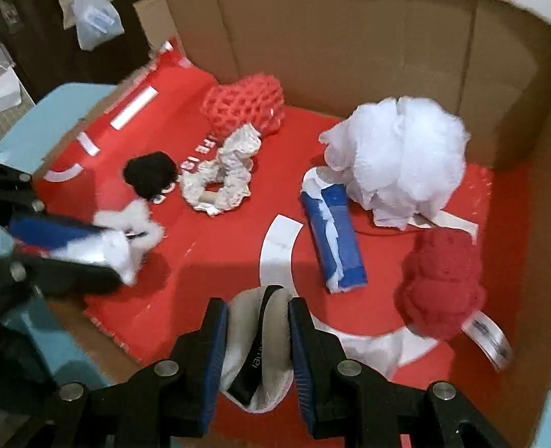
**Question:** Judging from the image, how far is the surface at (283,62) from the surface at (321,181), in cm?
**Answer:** 11.7

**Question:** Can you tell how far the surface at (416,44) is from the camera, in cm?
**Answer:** 17.9

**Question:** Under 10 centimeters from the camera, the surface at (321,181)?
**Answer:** no

